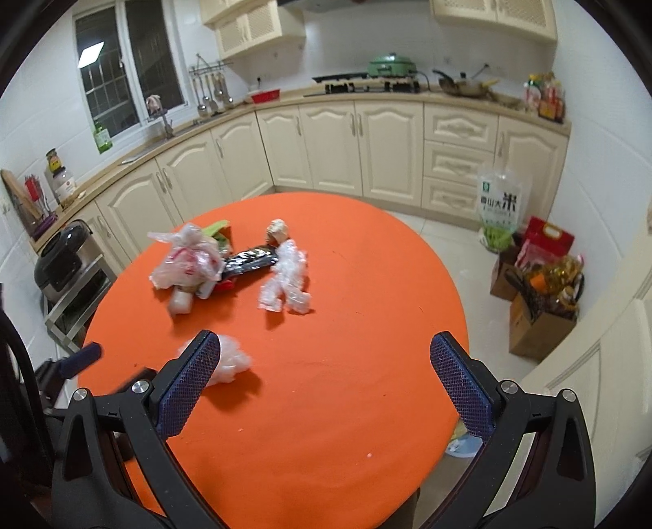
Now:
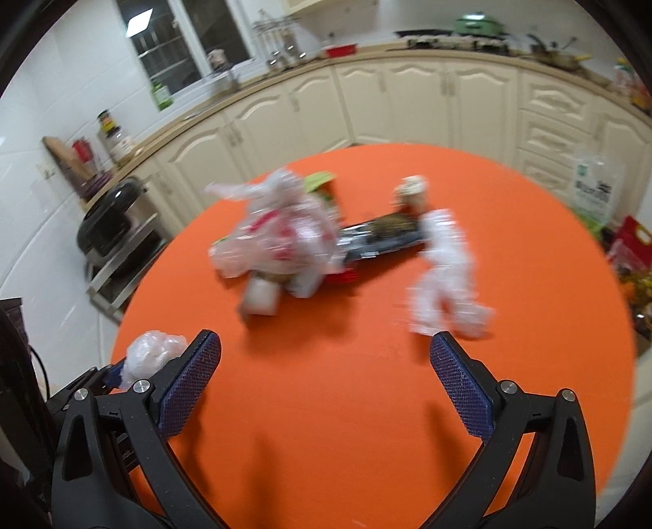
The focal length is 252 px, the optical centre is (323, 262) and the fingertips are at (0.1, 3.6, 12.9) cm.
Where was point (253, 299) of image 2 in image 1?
[176, 304]
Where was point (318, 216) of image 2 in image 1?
[210, 250]
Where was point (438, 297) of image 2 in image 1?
[278, 290]
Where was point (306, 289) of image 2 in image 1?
[205, 293]
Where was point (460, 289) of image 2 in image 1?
[290, 285]
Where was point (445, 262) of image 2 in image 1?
[284, 270]
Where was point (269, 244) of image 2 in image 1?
[182, 265]
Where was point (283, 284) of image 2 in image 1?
[194, 293]
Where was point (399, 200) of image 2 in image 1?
[268, 236]
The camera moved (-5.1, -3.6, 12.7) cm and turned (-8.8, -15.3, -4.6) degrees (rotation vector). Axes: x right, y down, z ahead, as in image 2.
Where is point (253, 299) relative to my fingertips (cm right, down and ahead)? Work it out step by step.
In image 1: (176, 304)
Lens distortion: large, but it has little effect on this depth
With the camera's turn undone = (176, 304) rotated by (8.8, 15.3, 4.6) degrees = (256, 254)
Disparity in y = 254 - 299 = -45 px
Pixels from centre = 254 - 262 = -8 px
Depth = (focal length * move down - pixels from centre * move ahead) / disparity = (252 * (-3.6) - (-8) * 12.7) / (-45) = (-907.2 - (-101.6)) / (-45) = -805.6 / (-45) = 17.9 cm
Right of the camera: about -5.1 cm
Down from the camera: about 2.8 cm
From the fingertips = (right, down, depth) - fingertips = (-5.1, 2.8, 17.9) - (0.1, 3.6, 12.9) = (-5.2, -0.8, 5.0) cm
Between the fingers? no
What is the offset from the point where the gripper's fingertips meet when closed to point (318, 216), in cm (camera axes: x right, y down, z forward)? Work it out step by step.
In image 1: (210, 250)
Lens distortion: too large to triangulate
Estimated depth: about 17.2 cm
Right of the camera = (x - centre x) * depth / focal length = (318 - 323) * 17.2 / 252 = -0.3 cm
Down from the camera = (y - centre y) * depth / focal length = (216 - 262) * 17.2 / 252 = -3.1 cm
From the fingertips = (right, down, depth) - fingertips = (-0.3, -3.1, 17.2) - (0.1, 3.6, 12.9) = (-0.4, -6.7, 4.3) cm
Between the fingers? no
